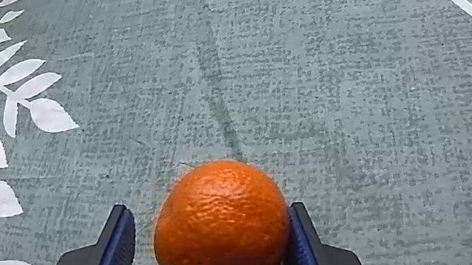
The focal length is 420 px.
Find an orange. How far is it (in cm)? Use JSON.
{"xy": [223, 228], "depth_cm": 10.2}
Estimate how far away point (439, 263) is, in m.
0.101
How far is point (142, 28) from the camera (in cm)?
21.7
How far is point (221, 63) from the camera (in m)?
0.182
